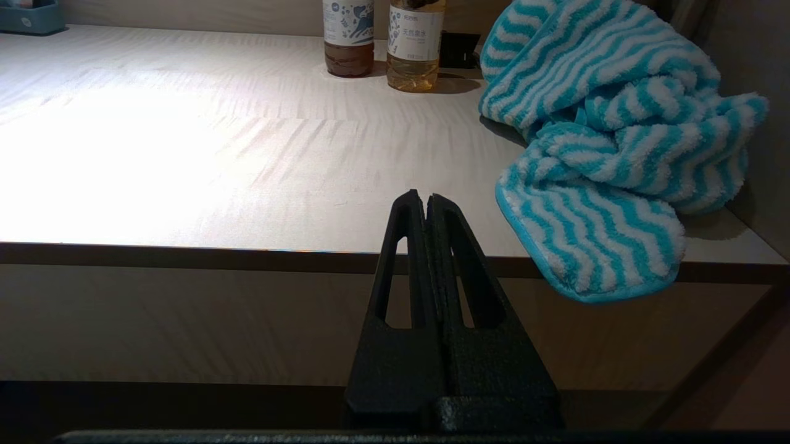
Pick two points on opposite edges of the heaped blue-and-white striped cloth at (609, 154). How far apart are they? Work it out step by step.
True size ≈ 23.0 cm
Endpoints: (481, 62), (691, 213)
Size in pixels = √((691 - 481)² + (213 - 62)²) = 259 px
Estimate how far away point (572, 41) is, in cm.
35.4
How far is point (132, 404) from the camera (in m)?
0.39
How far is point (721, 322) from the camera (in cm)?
30.8
